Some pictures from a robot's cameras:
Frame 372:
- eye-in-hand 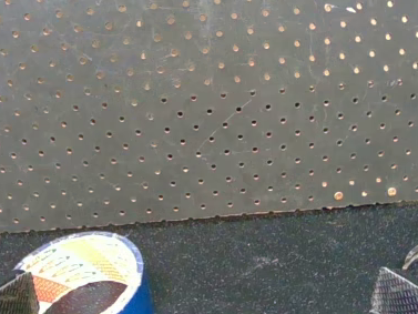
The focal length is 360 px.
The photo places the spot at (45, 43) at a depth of 300 mm.
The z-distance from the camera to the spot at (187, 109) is 317 mm.
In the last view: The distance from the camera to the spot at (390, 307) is 89 mm.
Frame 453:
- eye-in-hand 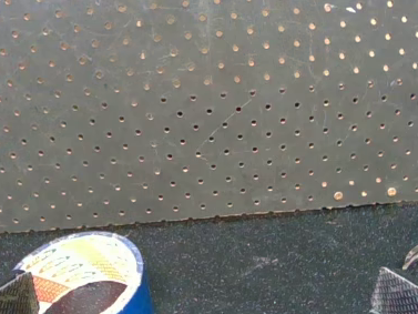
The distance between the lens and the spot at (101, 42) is 300 mm.
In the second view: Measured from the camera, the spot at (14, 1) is 289 mm away.
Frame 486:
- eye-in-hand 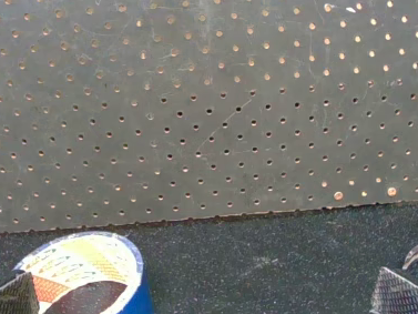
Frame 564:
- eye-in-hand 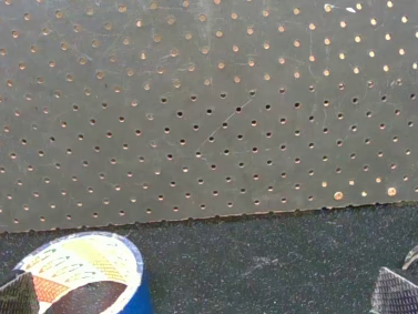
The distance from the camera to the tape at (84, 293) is 284 mm.
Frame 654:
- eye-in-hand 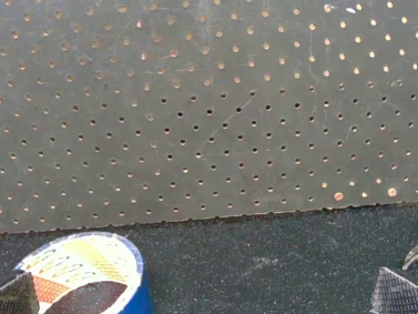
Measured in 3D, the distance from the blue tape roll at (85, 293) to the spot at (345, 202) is 245 mm.
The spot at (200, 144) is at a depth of 328 mm.
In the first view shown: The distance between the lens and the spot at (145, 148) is 329 mm.
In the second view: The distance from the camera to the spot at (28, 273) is 92 mm.
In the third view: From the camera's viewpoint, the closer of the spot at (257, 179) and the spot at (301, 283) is the spot at (301, 283).
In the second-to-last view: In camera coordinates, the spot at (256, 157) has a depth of 332 mm.
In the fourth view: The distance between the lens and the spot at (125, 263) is 256 mm.
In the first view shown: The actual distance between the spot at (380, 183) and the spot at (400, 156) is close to 31 mm.
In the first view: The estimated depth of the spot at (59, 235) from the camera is 348 mm.
